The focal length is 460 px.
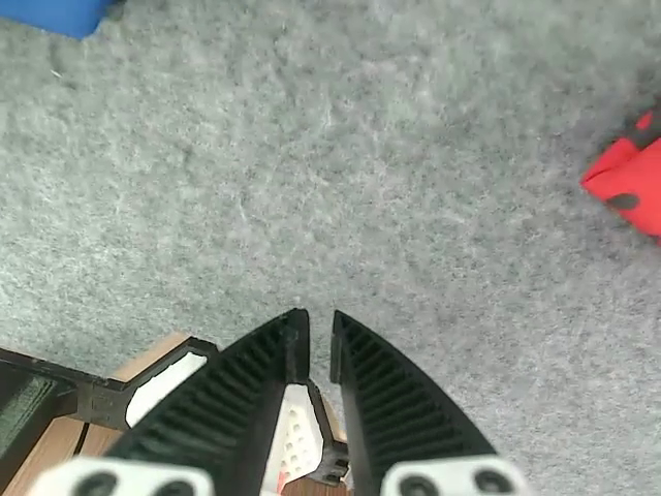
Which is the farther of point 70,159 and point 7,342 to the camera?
point 7,342

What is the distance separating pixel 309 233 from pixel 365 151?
1.74 inches

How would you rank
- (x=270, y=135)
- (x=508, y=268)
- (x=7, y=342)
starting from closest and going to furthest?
1. (x=270, y=135)
2. (x=508, y=268)
3. (x=7, y=342)

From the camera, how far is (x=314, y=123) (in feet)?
0.578

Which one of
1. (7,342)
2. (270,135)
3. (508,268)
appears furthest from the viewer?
(7,342)

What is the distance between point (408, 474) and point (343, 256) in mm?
138

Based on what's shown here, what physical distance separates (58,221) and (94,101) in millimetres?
62

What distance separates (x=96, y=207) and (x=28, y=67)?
59mm

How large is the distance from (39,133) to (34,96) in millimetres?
15

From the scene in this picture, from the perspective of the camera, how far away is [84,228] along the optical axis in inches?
8.22

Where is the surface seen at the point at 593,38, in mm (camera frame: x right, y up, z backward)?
(84, 70, -155)

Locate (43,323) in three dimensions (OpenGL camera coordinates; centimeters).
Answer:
(-15.4, -3.9, -24.2)

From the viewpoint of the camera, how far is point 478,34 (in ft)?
0.514

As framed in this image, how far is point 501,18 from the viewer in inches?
6.05

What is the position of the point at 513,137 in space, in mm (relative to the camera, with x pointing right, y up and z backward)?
(65, 41, -174)

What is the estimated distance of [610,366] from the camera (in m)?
0.233

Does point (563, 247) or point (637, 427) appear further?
point (637, 427)

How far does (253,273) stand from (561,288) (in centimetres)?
14.0

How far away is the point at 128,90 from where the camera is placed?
174mm

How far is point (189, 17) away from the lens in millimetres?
159

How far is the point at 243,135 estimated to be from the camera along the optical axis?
181 millimetres

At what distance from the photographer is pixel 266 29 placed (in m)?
0.160

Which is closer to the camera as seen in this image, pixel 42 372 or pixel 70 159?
pixel 70 159
